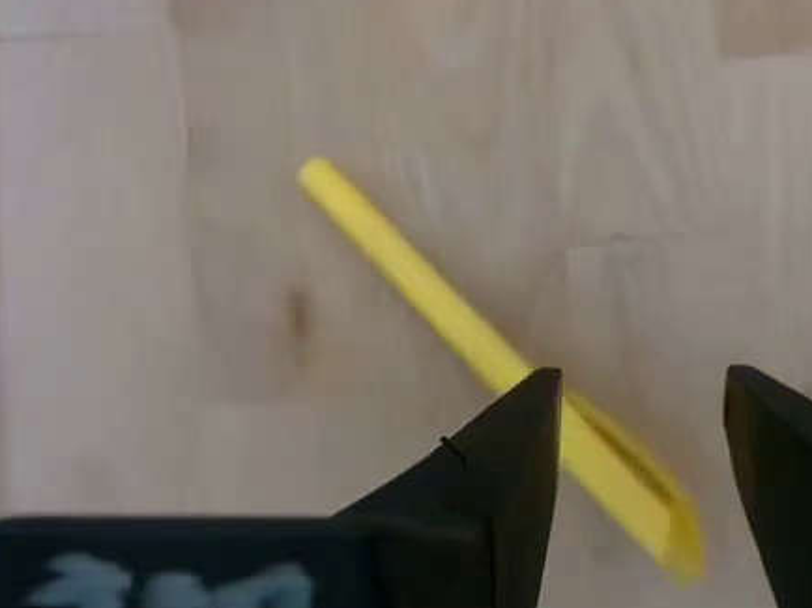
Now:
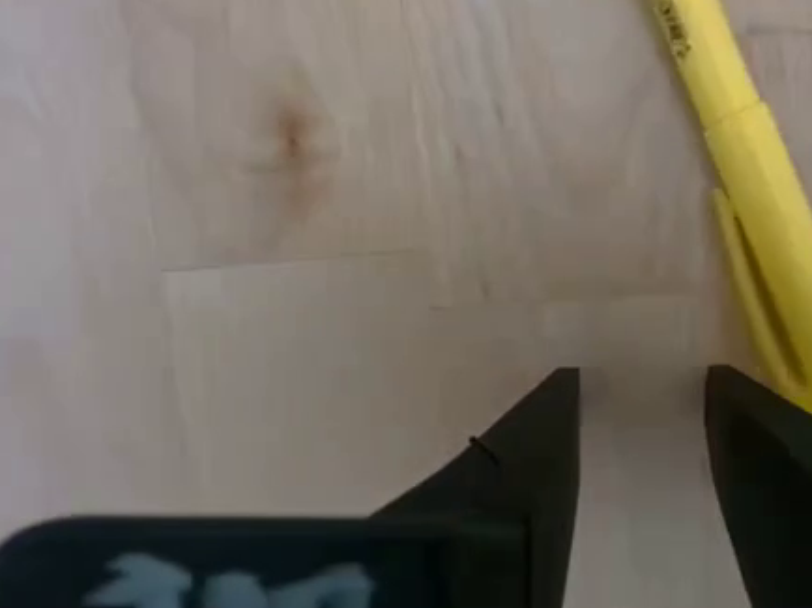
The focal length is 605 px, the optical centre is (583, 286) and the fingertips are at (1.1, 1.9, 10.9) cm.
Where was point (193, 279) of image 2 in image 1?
[224, 411]
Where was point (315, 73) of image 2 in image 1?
[316, 268]
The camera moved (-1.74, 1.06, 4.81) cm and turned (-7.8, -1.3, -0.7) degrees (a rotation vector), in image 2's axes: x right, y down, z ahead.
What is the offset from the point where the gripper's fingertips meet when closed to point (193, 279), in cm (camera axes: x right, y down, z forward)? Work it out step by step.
In image 1: (224, 411)
Lens distortion: small
With the camera's turn undone = (224, 411) rotated by (7.8, 1.3, 0.7) degrees = (248, 322)
Disparity in x = 248 - 193 = 55 px
Pixels from centre = 248 - 583 = -335 px
Depth = (focal length * move right - pixels from centre * move ahead) / disparity = (605 * (-1.74) - (-335) * 4.81) / 55 = (-1052.7 - (-1611.35)) / 55 = 558.65 / 55 = 10.2 cm
Right of the camera = (x - centre x) * depth / focal length = (193 - 583) * 10.2 / 605 = -6.6 cm
Down from the camera = (y - centre y) * depth / focal length = (279 - 286) * 10.2 / 605 = -0.1 cm
Offset = (right, down, depth) - fingertips = (-6.6, -0.1, 10.2) - (1.1, 1.9, 10.9) = (-7.7, -2.0, -0.7) cm
Between the fingers? no
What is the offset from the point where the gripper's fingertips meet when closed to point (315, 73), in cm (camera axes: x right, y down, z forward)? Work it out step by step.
In image 1: (316, 268)
Lens distortion: small
With the camera's turn undone = (316, 268) rotated by (7.8, 1.3, 0.7) degrees = (329, 182)
Disparity in y = 182 - 73 = 109 px
Pixels from centre = 182 - 286 = -104 px
Depth = (focal length * move down - pixels from centre * move ahead) / disparity = (605 * 1.06 - (-104) * 4.81) / 109 = (641.3 - (-500.24)) / 109 = 1141.54 / 109 = 10.5 cm
Right of the camera = (x - centre x) * depth / focal length = (315 - 583) * 10.5 / 605 = -4.7 cm
Down from the camera = (y - centre y) * depth / focal length = (73 - 286) * 10.5 / 605 = -3.7 cm
Offset = (right, down, depth) - fingertips = (-4.7, -3.7, 10.5) - (1.1, 1.9, 10.9) = (-5.8, -5.6, -0.4) cm
Between the fingers? no
